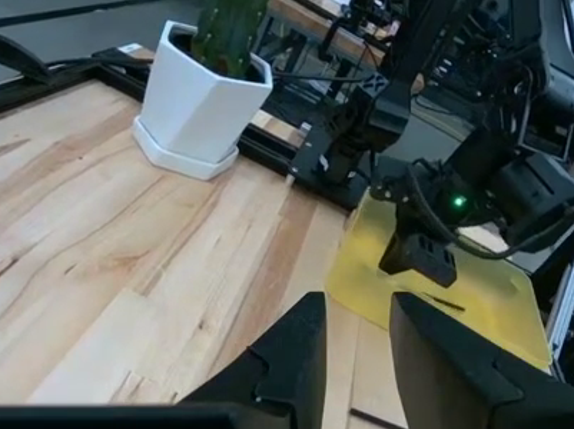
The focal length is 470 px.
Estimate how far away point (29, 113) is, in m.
0.520
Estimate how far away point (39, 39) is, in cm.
249.2
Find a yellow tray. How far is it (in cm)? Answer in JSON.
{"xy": [493, 293], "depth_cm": 62.4}
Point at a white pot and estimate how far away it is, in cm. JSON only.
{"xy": [199, 107], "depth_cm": 50.9}
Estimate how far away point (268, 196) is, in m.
0.615
